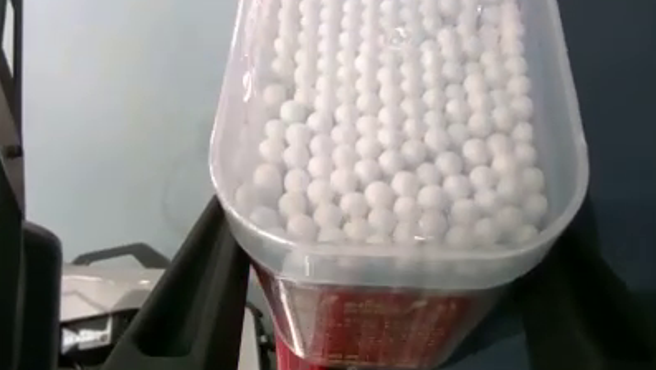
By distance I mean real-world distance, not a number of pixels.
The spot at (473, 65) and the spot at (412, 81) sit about 1.2 centimetres from each other.
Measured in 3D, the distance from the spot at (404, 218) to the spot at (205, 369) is 3.9 centimetres.
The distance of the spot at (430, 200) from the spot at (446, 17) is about 3.9 centimetres.
